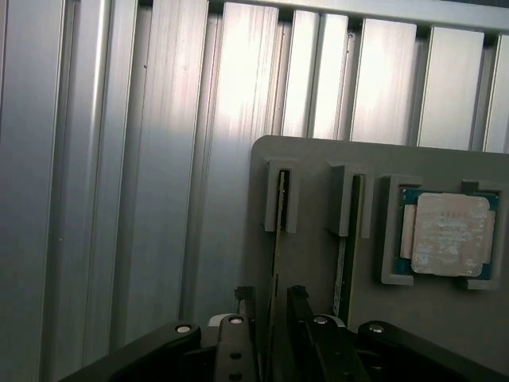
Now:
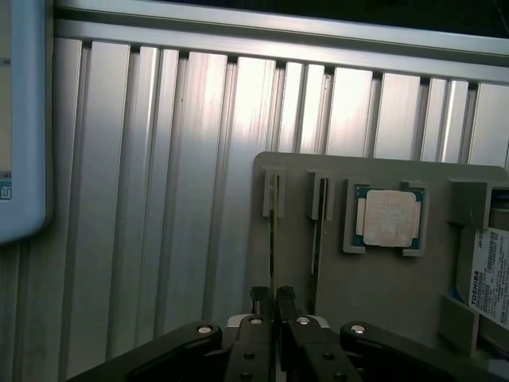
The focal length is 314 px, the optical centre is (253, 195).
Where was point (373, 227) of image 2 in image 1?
[426, 247]
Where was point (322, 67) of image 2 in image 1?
[345, 18]
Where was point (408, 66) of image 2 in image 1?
[468, 18]
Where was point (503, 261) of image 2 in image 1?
out of view
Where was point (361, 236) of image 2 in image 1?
[408, 261]
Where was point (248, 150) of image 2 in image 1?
[239, 139]
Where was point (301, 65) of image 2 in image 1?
[314, 15]
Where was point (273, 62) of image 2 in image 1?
[275, 10]
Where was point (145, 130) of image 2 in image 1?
[91, 109]
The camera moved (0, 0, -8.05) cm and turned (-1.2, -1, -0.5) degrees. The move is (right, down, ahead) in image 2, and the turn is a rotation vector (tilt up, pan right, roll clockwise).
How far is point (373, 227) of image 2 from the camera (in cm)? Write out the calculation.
Match in image 1: (426, 247)
Lens distortion: small
Corrected for the turn = (426, 247) rotated by (1.2, 1, 0.5) degrees = (432, 242)
Parallax in x = 432 - 373 = 59 px
Pixels from centre = 432 - 253 = 179 px
Depth = (focal length × move right - pixels from centre × move ahead) / parallax = (314 × 0 - 179 × (-8.05)) / 59 = (0 - (-1440.95)) / 59 = 1440.95 / 59 = 24.4 cm
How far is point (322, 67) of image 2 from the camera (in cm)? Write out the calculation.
Match in image 1: (345, 18)
Lens distortion: small
Corrected for the turn = (345, 18) rotated by (1.2, 1, 0.5) degrees = (354, 9)
Parallax in y = 9 - 67 = -58 px
Pixels from centre = 9 - 195 = -186 px
Depth = (focal length × move down - pixels from centre × move ahead) / parallax = (314 × 0 - (-186) × (-8.05)) / (-58) = (0 - 1497.3) / (-58) = -1497.3 / (-58) = 25.8 cm
